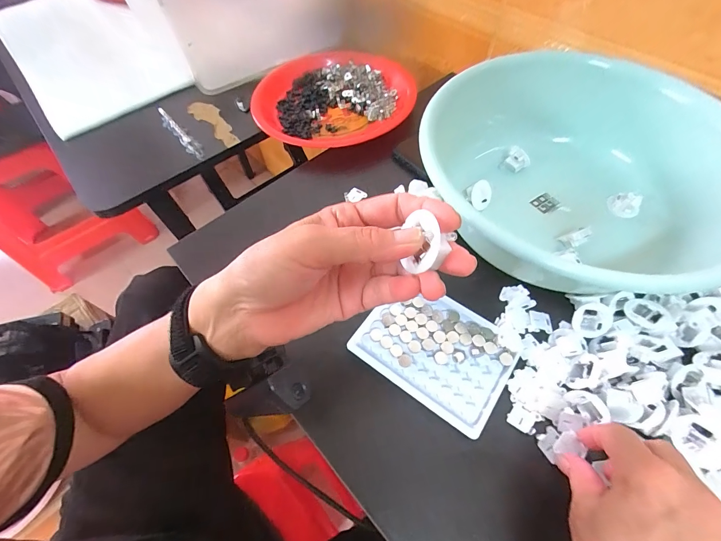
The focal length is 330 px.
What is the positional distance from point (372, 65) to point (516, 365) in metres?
0.468

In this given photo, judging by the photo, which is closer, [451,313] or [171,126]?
[451,313]

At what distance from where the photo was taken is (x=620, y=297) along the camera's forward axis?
0.305 m

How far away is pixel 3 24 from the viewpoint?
70.4cm

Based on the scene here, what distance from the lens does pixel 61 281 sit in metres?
1.132

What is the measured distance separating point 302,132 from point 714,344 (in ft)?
1.609

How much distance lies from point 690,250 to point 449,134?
0.259 meters

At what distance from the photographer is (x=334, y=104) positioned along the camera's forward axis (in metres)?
0.494

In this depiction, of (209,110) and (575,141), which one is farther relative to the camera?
(209,110)

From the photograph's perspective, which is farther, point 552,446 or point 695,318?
point 695,318

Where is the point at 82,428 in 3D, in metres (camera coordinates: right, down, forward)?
(-0.224, 0.127, 0.269)

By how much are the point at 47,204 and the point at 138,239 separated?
381 millimetres

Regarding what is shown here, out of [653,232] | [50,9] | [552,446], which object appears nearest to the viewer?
[552,446]

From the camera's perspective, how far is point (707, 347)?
0.281 meters

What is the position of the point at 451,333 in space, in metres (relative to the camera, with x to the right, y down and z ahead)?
(0.084, 0.058, 0.306)

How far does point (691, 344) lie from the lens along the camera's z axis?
29.0 cm

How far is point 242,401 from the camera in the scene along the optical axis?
0.231 m

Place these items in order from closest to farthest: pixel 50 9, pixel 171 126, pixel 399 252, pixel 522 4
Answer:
pixel 399 252 < pixel 522 4 < pixel 171 126 < pixel 50 9

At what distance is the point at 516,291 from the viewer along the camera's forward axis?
33.1 centimetres

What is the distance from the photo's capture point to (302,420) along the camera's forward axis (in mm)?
402

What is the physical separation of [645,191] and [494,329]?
0.779 ft

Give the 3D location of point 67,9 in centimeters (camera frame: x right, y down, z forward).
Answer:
(-58.6, -52.2, 66.9)

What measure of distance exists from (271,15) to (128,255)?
1.056 meters
